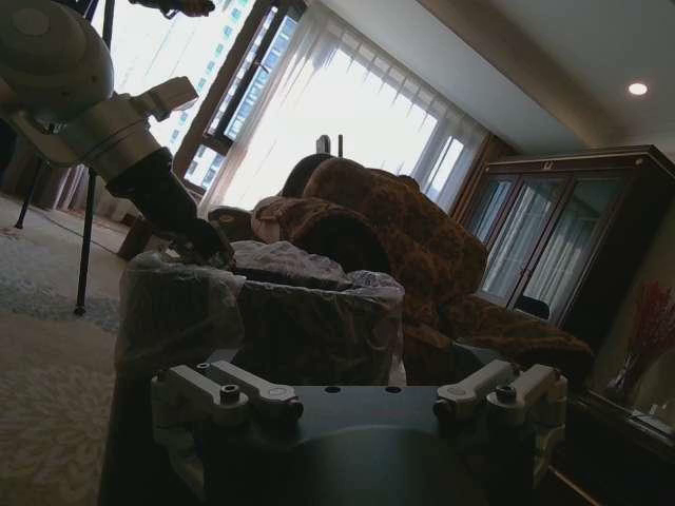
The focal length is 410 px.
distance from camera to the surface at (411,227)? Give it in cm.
About 185.2 centimeters

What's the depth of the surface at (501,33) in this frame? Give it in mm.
About 2936 millimeters

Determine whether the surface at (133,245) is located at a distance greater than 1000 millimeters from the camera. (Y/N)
Y

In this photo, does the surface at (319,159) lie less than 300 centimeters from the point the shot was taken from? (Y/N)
Y

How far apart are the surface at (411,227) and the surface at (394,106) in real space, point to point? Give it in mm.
About 2285 millimeters

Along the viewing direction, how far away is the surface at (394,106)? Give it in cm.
About 376.2 centimeters

